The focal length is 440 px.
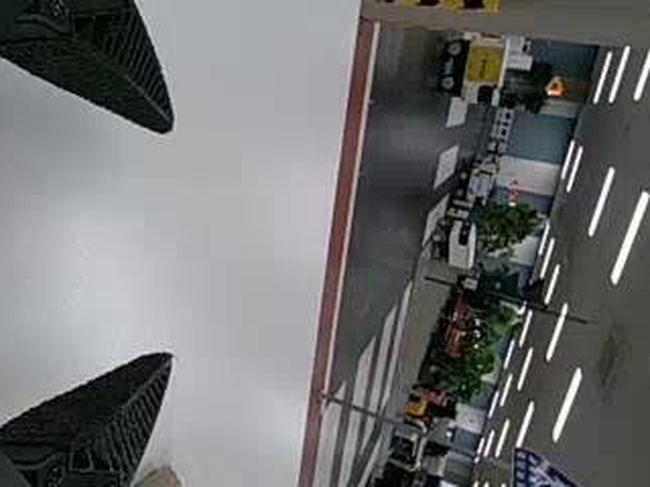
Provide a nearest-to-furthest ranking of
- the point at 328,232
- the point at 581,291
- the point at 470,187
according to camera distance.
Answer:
the point at 328,232 → the point at 581,291 → the point at 470,187

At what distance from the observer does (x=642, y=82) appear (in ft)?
22.796

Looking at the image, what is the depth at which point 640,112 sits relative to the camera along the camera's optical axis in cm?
663.5

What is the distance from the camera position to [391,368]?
266.44 inches

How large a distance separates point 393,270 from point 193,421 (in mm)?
4980

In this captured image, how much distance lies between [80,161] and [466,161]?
10280mm

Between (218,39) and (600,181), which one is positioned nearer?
(218,39)

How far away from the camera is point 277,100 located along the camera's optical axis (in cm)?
39.3

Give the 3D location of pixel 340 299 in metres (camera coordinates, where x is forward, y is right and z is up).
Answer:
(3.635, 0.130, -0.460)

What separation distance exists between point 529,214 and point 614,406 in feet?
17.733

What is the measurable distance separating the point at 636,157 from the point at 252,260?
7.640 metres

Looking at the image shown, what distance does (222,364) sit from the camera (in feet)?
1.397

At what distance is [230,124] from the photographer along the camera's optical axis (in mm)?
346

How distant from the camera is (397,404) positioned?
838.2 centimetres

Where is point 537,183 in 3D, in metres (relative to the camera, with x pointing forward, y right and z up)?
(12.938, 6.421, 1.815)

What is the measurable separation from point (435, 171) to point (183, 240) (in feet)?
20.896

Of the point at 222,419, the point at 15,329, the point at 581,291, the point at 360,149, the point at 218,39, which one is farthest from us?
the point at 581,291

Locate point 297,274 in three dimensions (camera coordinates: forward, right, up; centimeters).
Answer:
(52.2, -3.2, -3.7)

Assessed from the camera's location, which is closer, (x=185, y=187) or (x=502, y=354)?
(x=185, y=187)

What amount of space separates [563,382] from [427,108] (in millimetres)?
5047

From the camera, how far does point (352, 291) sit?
3913 millimetres

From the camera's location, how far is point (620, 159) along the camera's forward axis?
23.543 feet

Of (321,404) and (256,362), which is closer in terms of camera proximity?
(256,362)
